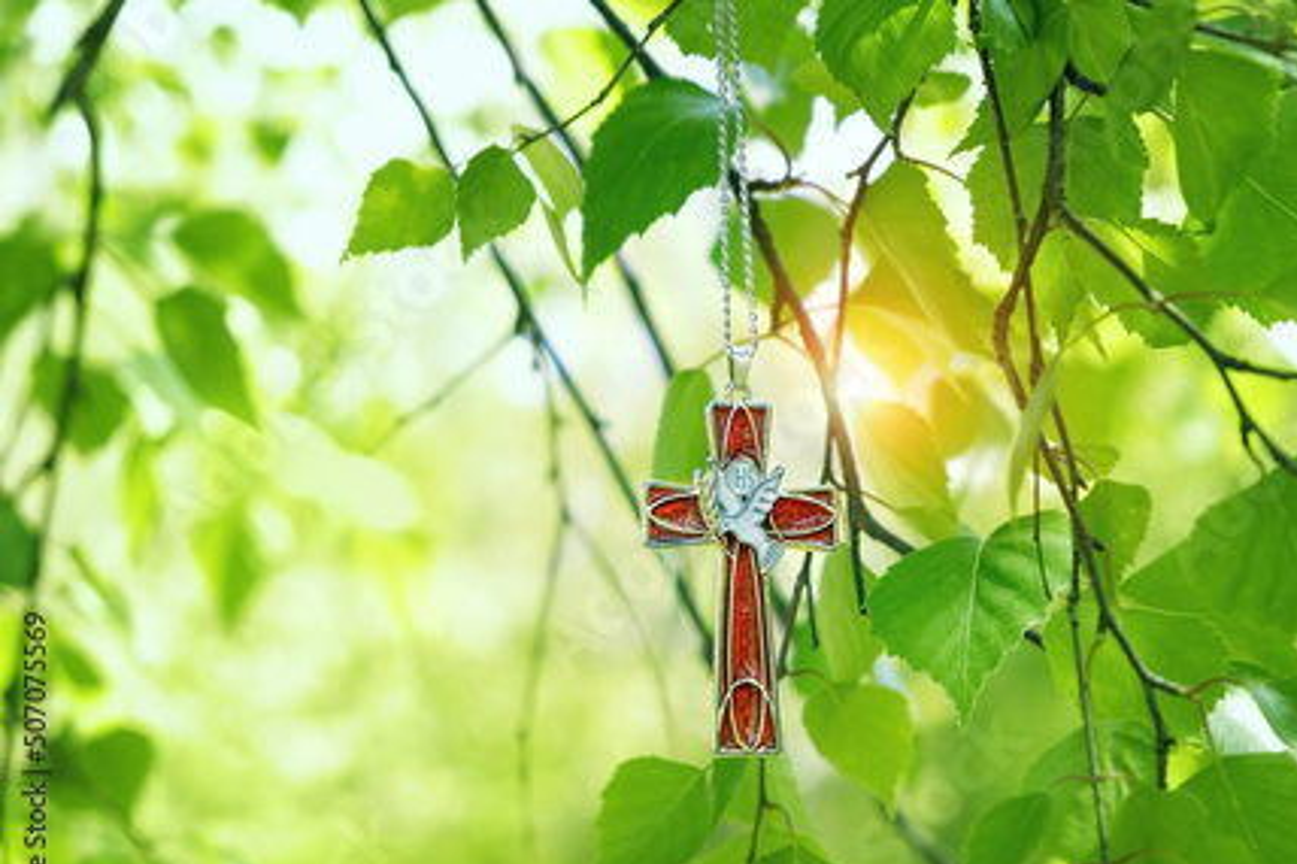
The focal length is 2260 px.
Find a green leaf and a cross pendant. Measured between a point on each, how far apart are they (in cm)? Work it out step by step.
Green leaf: pixel (1271, 559), depth ≈ 39.6 cm
Cross pendant: pixel (743, 559), depth ≈ 52.9 cm
Offset across the image ≈ 9.3 cm
Depth offset = 52.9 - 39.6 = 13.3 cm
Distance = √(offset across the image² + depth offset²) = √(9.3² + 13.3²) = 16.2 cm
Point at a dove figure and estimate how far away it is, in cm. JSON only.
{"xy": [750, 513], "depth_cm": 52.2}
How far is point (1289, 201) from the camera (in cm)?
44.9
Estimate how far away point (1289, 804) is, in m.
0.414
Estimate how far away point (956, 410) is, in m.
0.580
